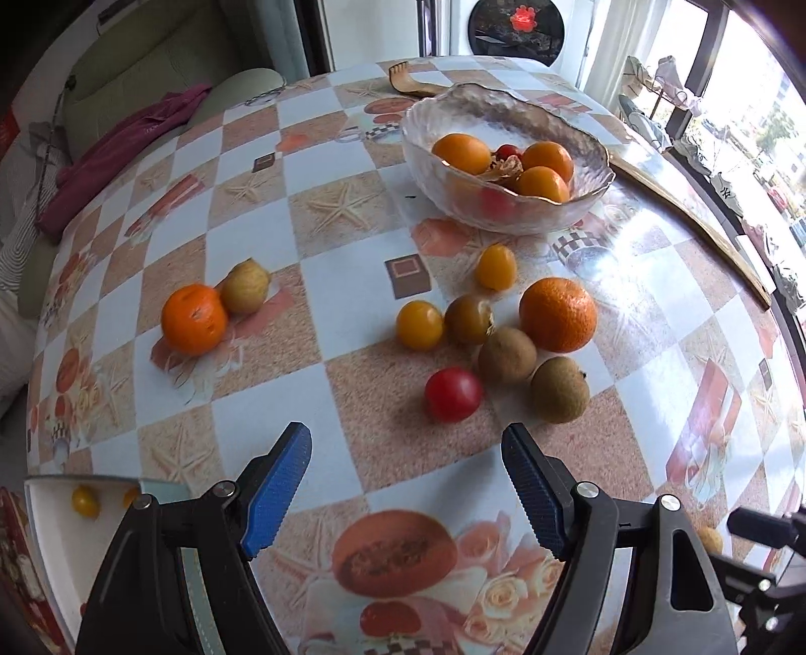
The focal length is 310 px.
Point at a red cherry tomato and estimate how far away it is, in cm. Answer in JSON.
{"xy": [454, 392], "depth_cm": 11.7}
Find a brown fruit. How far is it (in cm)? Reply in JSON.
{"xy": [468, 317], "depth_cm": 12.9}
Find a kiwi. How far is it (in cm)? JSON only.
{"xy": [560, 394], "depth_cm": 11.1}
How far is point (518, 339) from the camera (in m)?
0.120
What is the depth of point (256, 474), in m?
0.078
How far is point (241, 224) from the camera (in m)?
0.182
